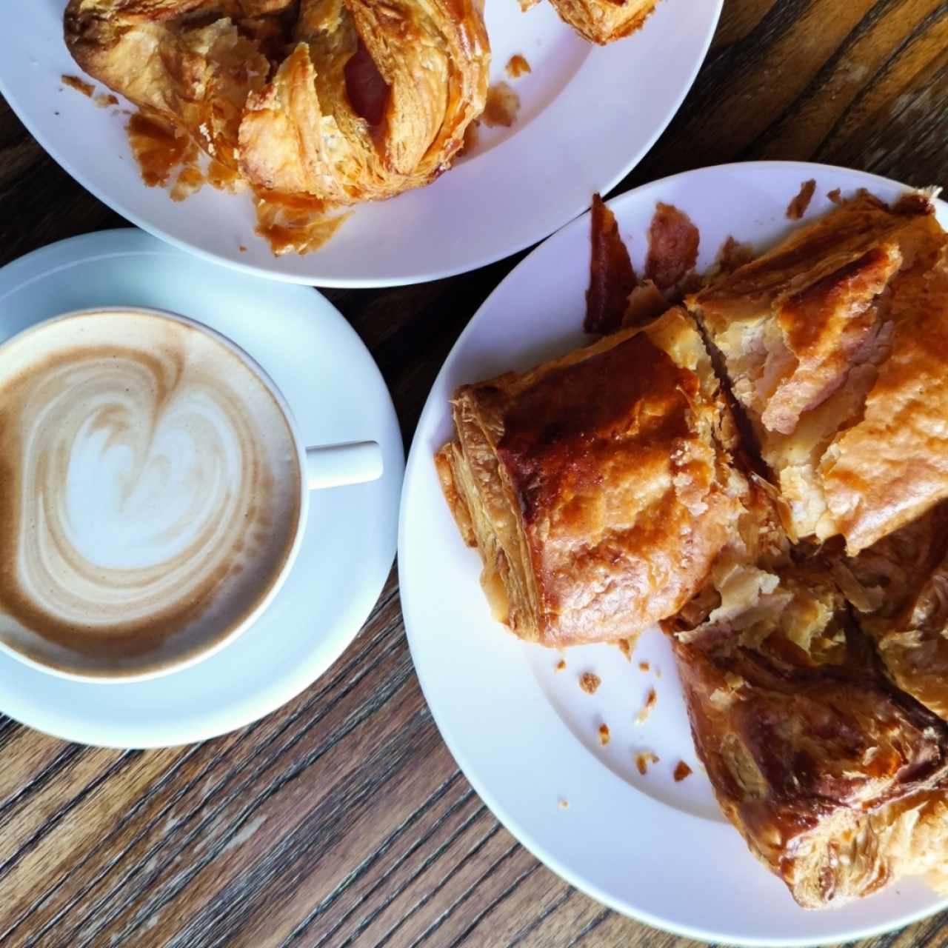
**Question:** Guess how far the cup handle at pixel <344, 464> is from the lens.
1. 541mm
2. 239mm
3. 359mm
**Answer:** 3

